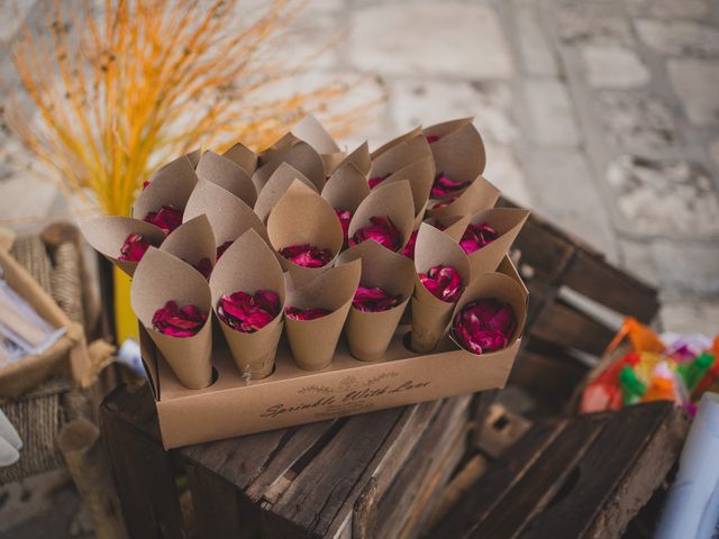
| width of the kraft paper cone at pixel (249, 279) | 6.3 centimeters |
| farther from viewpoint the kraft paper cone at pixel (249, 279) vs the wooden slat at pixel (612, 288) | the wooden slat |
